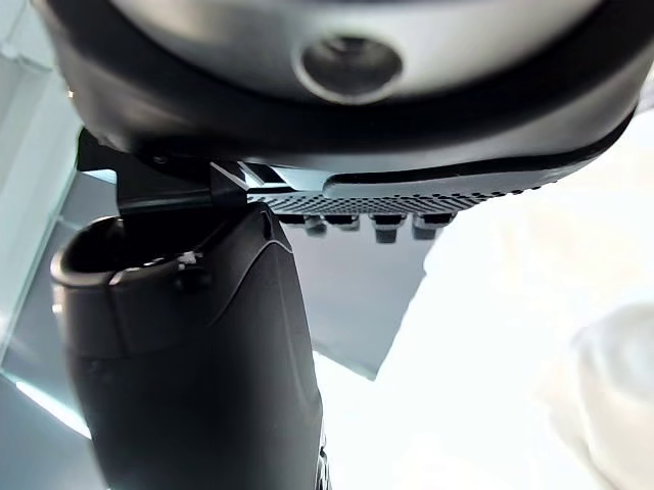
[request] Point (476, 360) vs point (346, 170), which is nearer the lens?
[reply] Should be point (346, 170).
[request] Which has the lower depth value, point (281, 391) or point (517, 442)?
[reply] That would be point (281, 391).
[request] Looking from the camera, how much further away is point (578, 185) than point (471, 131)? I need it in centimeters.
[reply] 22.8 centimetres behind.
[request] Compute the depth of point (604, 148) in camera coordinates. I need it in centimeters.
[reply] 5.6 centimetres from the camera.
